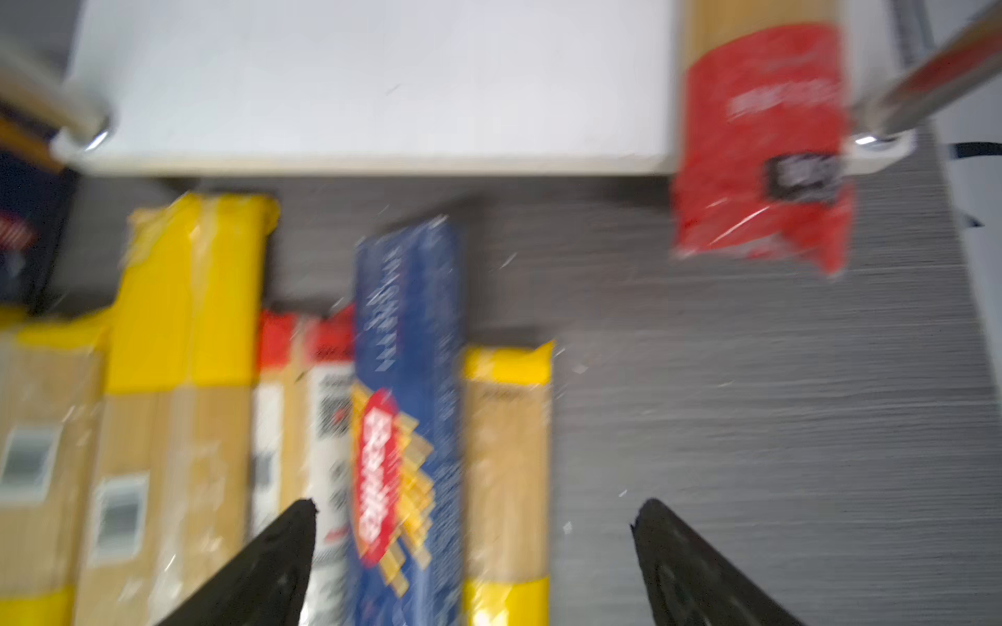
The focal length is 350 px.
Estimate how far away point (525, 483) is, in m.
0.21
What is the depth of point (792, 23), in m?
0.17
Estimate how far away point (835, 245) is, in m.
0.16
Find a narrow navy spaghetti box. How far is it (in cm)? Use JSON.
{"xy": [405, 555], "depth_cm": 18.3}
